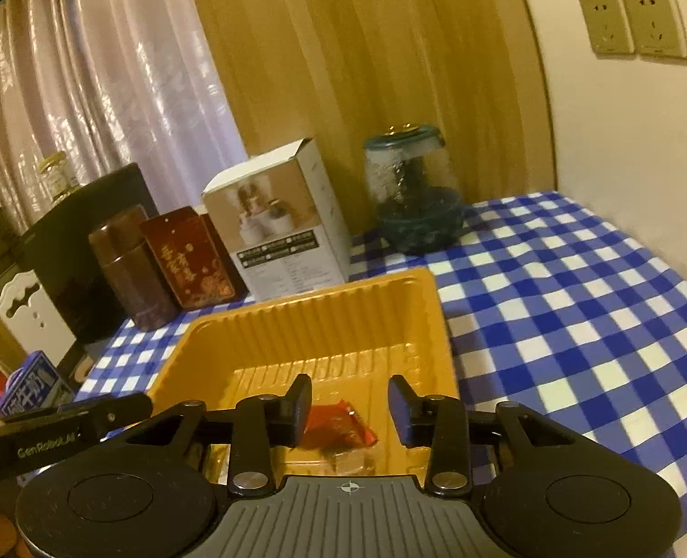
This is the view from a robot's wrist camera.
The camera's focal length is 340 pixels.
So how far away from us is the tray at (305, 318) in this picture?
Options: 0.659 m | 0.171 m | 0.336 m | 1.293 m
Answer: 0.336 m
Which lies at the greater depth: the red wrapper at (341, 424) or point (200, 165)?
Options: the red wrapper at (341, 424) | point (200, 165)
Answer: point (200, 165)
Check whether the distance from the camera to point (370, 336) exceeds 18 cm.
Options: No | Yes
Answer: Yes
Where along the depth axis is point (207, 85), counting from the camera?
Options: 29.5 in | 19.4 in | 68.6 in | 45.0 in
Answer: 45.0 in
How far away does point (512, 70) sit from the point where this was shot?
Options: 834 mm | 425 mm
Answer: 425 mm
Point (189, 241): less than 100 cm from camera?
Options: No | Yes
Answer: Yes
